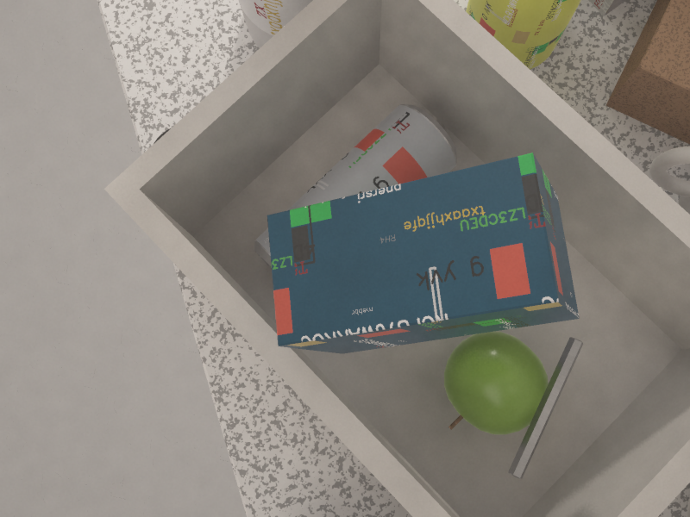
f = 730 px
Can you tell if the point at (315,66) is more than 0.61 m away from the camera?
Answer: no
Can you tell if the point at (170,237) is more than 0.91 m away from the camera?
Answer: no
Can you tell if the box at (423,261) is more than 0.5 m away from the camera?
Answer: no
Can you tell if the point at (112,106) is more than 0.96 m away from the camera?
Answer: yes
Can you tell if the point at (435,164) is more than 0.8 m away from the camera?
Answer: no
Can you tell if the point at (488,355) is more than 0.2 m away from the camera?
Answer: yes
Next, the distance between the box at (423,261) and the point at (435,164). No need to be exact. Reply in plain English.
Answer: Measured in 3D, the distance from the box at (423,261) to the point at (435,164) is 0.15 m.
